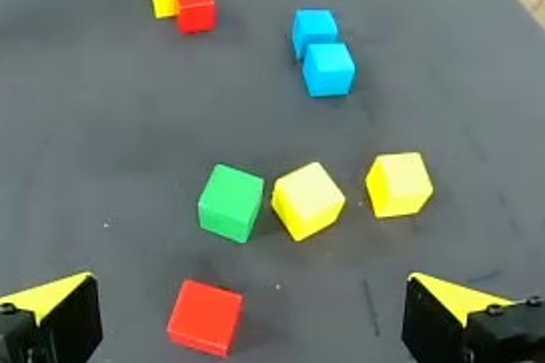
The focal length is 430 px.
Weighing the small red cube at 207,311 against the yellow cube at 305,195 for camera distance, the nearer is the small red cube.
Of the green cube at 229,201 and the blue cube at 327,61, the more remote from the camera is the blue cube.
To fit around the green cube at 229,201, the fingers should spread 1.3 in.
